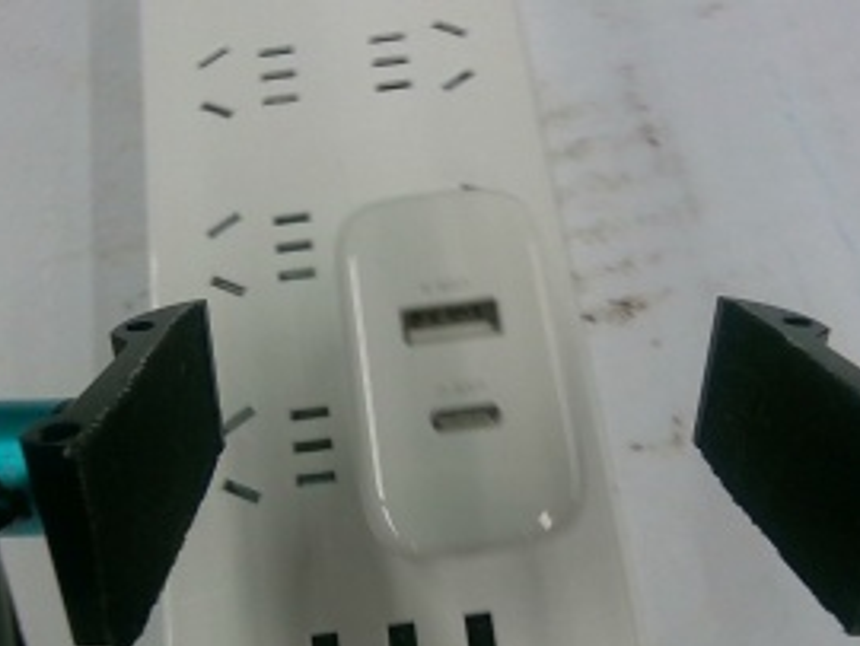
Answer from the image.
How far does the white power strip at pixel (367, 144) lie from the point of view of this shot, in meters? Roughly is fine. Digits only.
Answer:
0.15
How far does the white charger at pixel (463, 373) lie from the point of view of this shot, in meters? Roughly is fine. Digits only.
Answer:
0.14
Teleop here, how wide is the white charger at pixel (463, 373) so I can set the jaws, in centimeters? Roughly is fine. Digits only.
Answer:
4
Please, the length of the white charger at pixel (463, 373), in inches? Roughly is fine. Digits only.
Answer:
3
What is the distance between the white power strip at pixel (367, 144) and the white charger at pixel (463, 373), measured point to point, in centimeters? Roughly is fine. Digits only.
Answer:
5
